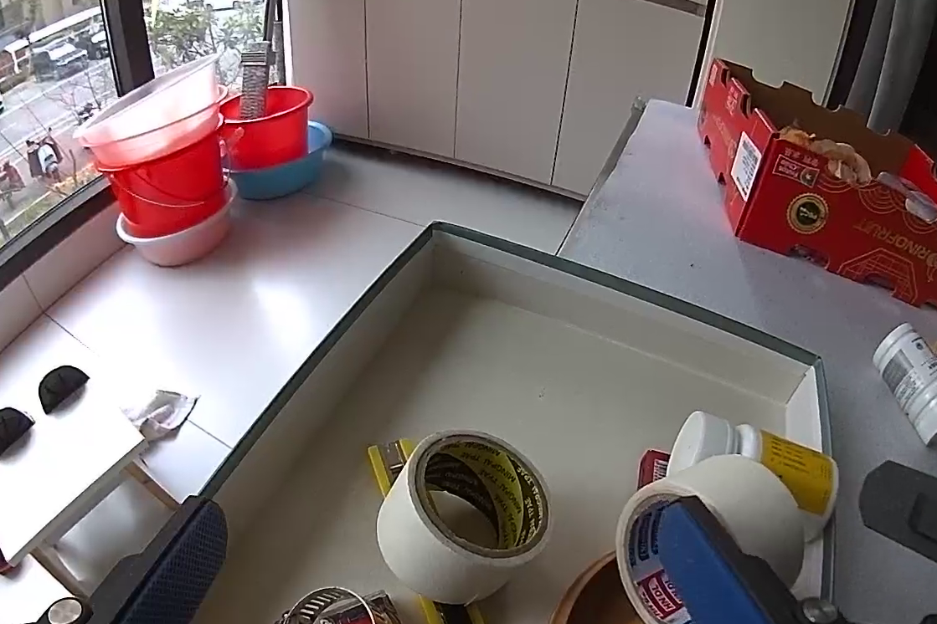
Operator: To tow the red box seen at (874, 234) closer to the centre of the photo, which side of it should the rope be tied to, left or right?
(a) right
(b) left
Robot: (b)
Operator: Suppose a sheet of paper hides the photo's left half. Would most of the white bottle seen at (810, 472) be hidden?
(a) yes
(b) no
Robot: (b)
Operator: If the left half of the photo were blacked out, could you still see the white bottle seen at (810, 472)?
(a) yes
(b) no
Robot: (a)
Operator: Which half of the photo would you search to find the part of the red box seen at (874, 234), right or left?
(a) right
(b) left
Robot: (a)
